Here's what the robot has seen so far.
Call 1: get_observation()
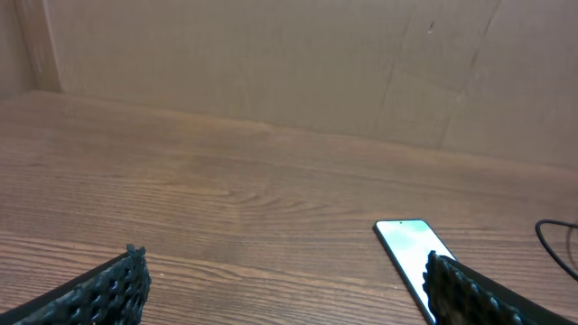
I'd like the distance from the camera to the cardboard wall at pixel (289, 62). 570 mm.
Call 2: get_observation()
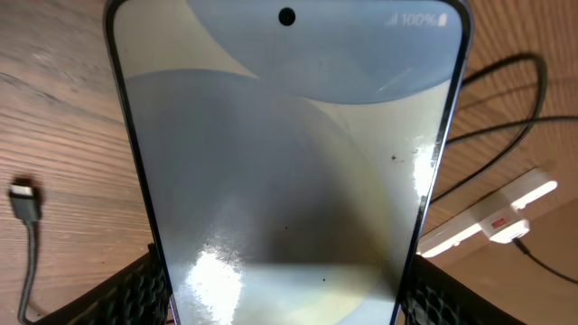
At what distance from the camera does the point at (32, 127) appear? 126 mm.
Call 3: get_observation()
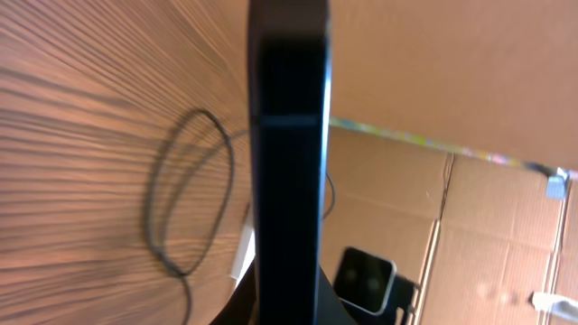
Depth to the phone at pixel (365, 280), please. 225 mm.
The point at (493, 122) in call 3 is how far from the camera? 688 mm.
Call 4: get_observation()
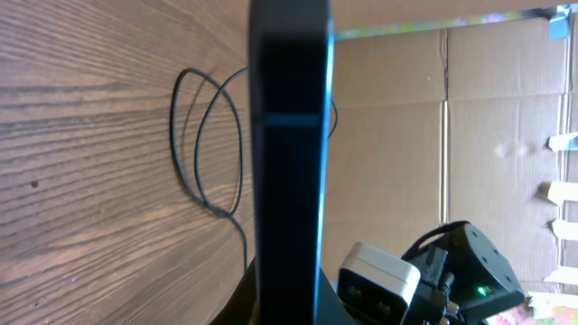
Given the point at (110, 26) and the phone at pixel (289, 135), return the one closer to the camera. The phone at pixel (289, 135).
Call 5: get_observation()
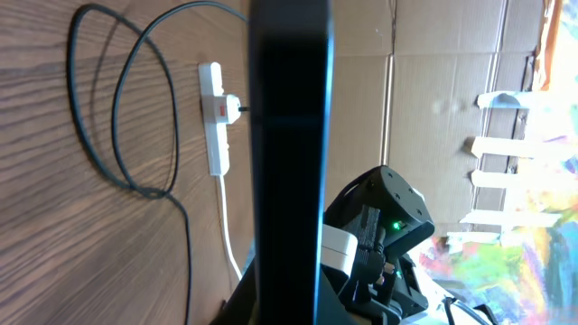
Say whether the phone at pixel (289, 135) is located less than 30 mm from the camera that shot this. Nope.
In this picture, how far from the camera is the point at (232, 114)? 522 mm.
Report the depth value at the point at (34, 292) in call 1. 246 mm.
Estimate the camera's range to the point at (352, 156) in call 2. 71 mm.
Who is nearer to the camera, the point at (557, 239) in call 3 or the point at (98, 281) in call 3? The point at (98, 281) in call 3.
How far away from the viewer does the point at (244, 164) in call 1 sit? 468 mm.
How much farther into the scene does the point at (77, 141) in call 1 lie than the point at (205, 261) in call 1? 167 mm.
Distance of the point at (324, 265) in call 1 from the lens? 313 mm.
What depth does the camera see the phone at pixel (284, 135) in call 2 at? 69 mm.
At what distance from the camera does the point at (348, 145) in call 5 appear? 977 mm.
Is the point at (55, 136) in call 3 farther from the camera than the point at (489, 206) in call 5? Nope.
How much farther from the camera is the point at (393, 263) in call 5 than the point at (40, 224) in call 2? 91 mm.
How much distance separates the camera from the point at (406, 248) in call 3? 904 mm.
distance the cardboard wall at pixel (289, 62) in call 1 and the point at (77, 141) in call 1 389 mm.
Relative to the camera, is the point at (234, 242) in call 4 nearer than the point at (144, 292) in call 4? Nope.
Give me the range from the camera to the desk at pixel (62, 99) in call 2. 121 mm.
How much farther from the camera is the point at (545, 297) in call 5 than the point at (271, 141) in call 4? 1044 mm.
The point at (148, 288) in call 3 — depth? 320 mm.
